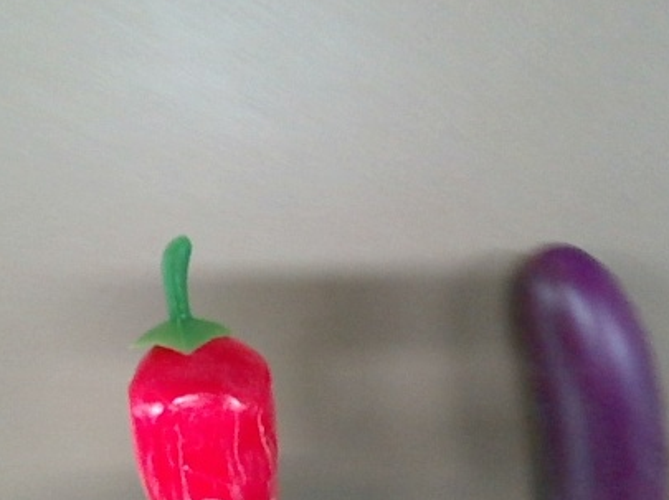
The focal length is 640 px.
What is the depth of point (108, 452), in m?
0.254
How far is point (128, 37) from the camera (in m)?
0.215
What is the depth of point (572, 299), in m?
0.200
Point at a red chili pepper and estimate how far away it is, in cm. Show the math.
Position in the image: (205, 452)
Edge pixels: (143, 485), (277, 476)
Size in the image = √((277 − 143)² + (485 − 476)²) = 134 px
Actual size ≈ 2.7 cm
Depth = focal length × actual size / size in the image = 640 × 2.7 / 134 = 12.9 cm
